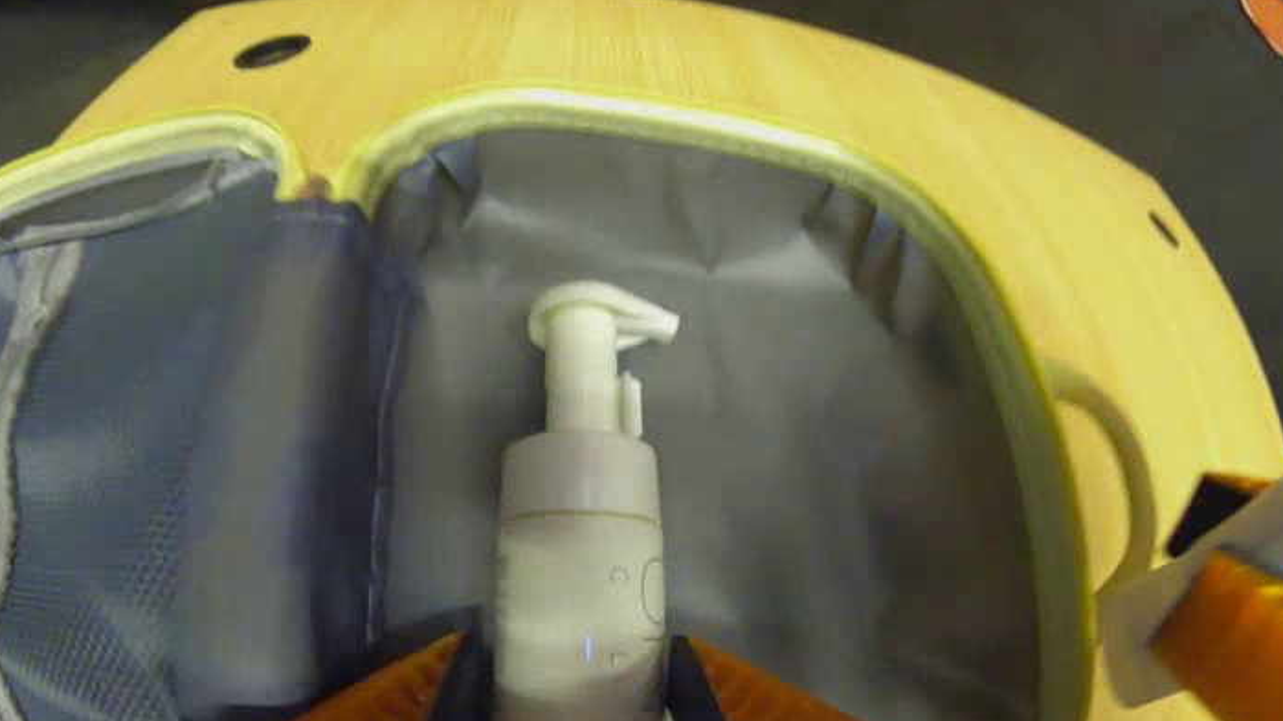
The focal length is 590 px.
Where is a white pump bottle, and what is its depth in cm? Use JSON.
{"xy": [579, 593], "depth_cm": 12.2}
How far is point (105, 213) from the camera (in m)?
0.166
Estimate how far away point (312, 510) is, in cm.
11.5
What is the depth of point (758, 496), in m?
0.171
